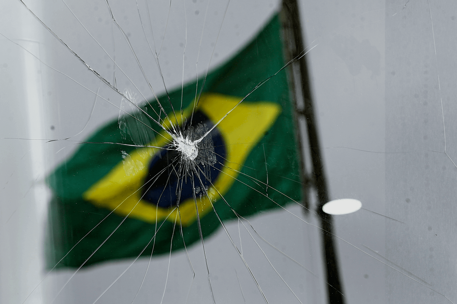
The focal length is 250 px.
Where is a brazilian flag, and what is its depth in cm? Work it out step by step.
Position in the image: (178, 170)
Edges: (47, 255), (288, 94)
Size in the image = sqrt((288 - 47)^2 + (255 - 94)^2) = 290 px
Real size ≈ 215.0 cm
Depth = focal length * real size / size in the image = 250 * 215.0 / 290 = 185.3 cm
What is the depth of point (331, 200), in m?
1.800
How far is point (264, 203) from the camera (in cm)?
183.6
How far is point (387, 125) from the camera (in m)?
1.760
